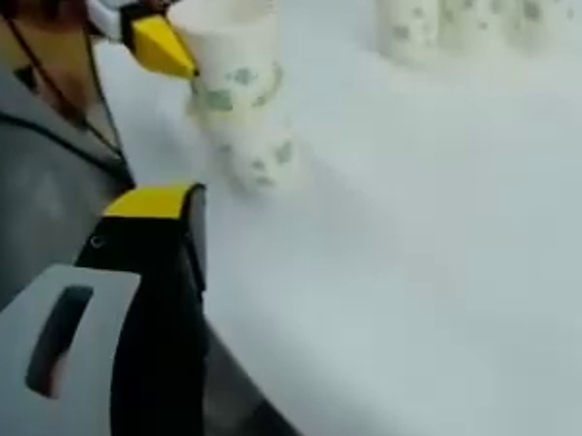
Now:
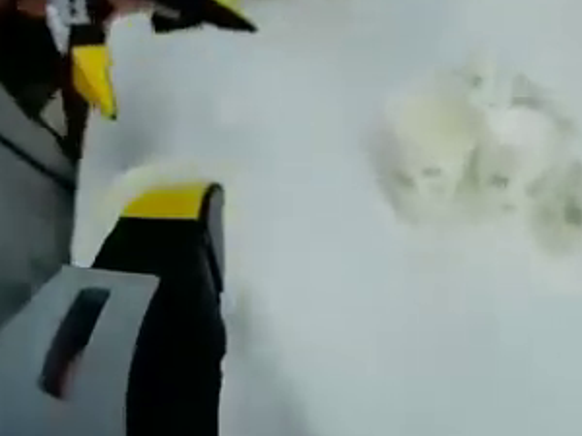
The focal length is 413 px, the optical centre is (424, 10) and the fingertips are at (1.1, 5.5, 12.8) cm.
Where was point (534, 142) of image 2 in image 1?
out of view
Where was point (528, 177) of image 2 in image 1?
out of view
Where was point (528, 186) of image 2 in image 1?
[491, 6]
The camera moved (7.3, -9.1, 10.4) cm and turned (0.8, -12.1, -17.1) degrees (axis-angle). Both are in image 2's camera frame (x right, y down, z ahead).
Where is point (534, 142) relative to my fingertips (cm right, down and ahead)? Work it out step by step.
In image 1: out of view, so can't triangulate
Estimated depth ≈ 26.7 cm
Right of the camera ≈ 7.5 cm
Down from the camera ≈ 9.1 cm
Offset = (right, down, depth) - fingertips = (7.5, 9.1, 26.7) - (1.1, 5.5, 12.8) = (6.4, 3.6, 13.9) cm
Between the fingers? no
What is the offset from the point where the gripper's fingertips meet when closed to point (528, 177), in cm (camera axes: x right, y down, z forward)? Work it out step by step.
In image 1: out of view, so can't triangulate
Estimated depth ≈ 26.2 cm
Right of the camera ≈ 7.2 cm
Down from the camera ≈ 11.5 cm
Offset = (right, down, depth) - fingertips = (7.2, 11.5, 26.2) - (1.1, 5.5, 12.8) = (6.1, 6.0, 13.4) cm
Between the fingers? no
